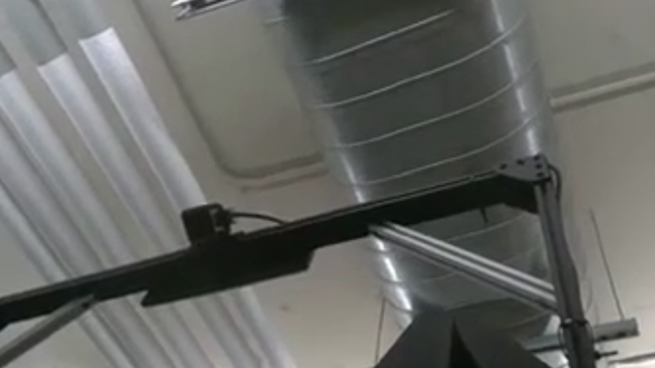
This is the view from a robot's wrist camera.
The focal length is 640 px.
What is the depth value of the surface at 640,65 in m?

1.91 m

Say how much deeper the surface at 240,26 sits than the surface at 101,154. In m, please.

0.27 m

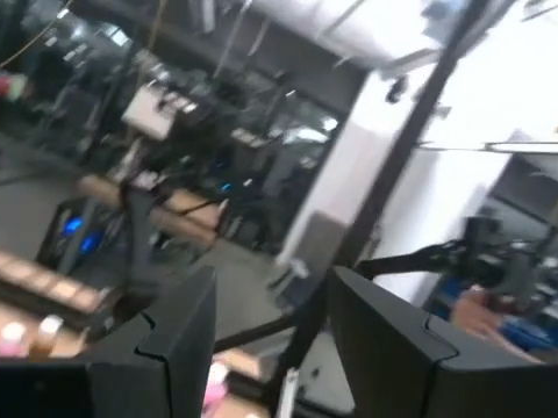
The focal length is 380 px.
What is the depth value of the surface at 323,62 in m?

4.15 m

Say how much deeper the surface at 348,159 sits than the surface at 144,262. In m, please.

3.42 m

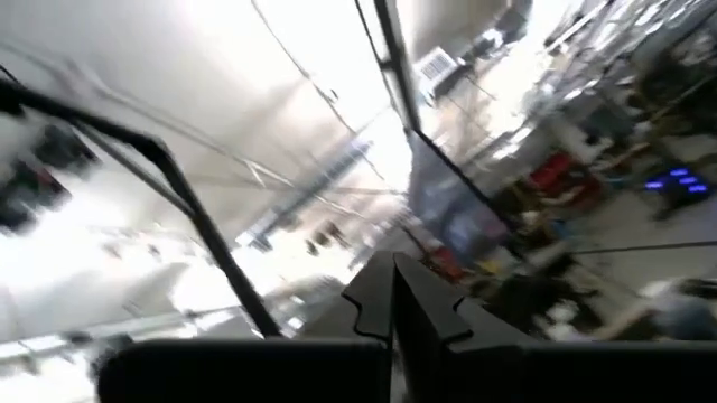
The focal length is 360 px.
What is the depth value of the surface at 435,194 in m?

1.32 m

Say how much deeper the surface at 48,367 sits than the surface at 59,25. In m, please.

1.22 m

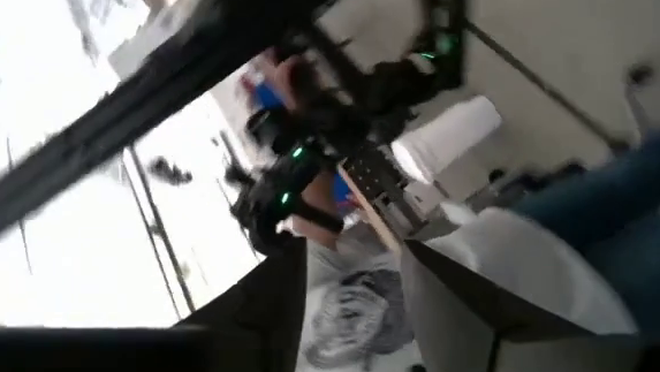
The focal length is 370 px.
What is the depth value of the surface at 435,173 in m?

2.23 m

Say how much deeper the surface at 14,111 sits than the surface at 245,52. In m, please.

2.45 m

